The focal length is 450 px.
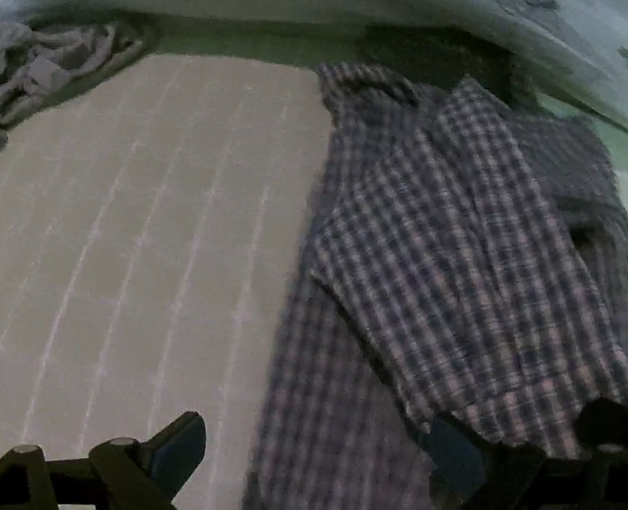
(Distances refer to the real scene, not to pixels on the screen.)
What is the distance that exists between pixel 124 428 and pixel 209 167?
0.648 feet

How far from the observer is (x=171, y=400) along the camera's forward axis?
225 millimetres

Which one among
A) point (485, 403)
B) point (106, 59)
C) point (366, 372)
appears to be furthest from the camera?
point (106, 59)

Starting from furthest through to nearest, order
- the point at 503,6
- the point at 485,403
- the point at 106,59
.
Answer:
the point at 106,59, the point at 503,6, the point at 485,403

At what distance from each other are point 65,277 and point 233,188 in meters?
0.13

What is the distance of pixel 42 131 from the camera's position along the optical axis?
34.7 cm

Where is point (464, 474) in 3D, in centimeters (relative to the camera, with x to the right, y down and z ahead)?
(4.0, 5.7, 10.3)

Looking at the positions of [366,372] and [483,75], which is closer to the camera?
[366,372]

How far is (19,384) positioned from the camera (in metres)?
0.22

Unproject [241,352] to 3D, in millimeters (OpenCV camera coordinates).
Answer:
(-41, 54, 247)

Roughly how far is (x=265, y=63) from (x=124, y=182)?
199mm

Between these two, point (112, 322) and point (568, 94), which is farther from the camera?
point (568, 94)

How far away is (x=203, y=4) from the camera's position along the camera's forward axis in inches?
15.80

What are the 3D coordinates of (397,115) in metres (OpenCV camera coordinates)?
(0.066, -0.114, 0.343)

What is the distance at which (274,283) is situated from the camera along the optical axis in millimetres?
275

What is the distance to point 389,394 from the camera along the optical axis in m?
0.22

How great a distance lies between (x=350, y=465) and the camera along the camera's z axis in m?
0.20

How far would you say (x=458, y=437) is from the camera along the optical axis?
0.367 feet

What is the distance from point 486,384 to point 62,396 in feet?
0.76

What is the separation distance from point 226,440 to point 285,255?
123 mm

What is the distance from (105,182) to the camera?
1.027 feet

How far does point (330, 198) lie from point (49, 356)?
20.7 centimetres
